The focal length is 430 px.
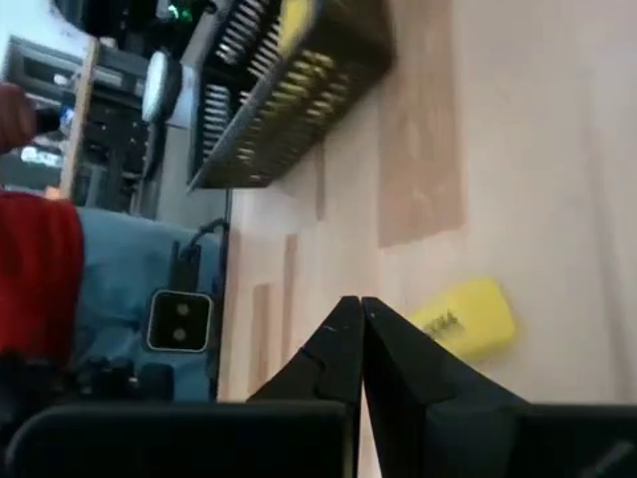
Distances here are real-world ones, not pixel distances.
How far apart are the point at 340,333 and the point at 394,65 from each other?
0.161m

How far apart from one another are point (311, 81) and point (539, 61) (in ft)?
0.330

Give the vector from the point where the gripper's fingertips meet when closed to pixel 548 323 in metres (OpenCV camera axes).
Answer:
(0.054, 0.005, 0.011)

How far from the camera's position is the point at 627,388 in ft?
0.333

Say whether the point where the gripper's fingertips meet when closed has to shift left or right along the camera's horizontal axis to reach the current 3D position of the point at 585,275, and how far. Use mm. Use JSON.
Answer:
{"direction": "right", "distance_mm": 60}

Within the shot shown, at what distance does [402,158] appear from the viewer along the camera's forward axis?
0.187 metres

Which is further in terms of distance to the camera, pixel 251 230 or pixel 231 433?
pixel 251 230

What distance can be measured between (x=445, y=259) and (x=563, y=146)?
53 mm

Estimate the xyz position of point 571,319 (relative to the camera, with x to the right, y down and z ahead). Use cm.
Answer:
(6.8, 2.2, 11.5)

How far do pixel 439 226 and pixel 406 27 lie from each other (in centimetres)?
10.2

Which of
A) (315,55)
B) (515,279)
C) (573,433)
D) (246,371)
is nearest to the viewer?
(573,433)

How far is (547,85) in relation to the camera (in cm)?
13.3

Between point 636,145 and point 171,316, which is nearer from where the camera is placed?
point 636,145

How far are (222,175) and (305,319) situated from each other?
10.9 cm

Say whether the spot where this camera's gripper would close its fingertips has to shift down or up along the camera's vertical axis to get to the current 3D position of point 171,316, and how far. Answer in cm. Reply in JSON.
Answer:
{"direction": "down", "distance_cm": 3.9}

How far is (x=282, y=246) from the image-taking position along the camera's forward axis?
0.892ft

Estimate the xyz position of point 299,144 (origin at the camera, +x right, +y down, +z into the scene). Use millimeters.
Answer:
(-11, -55, 251)

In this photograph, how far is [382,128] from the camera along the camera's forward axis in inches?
7.95

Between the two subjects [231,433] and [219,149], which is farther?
[219,149]

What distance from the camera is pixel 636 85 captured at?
0.364 ft

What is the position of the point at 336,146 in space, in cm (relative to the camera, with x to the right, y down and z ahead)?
(1.0, -5.0, 23.6)

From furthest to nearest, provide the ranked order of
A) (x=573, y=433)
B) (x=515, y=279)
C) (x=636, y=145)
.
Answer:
(x=515, y=279)
(x=636, y=145)
(x=573, y=433)

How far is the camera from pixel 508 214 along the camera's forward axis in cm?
13.7

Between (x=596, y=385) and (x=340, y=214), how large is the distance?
137 mm

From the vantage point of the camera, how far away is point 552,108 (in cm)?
13.0

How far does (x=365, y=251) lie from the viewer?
19.8 centimetres

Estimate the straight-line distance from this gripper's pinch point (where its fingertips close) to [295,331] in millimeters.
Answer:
138
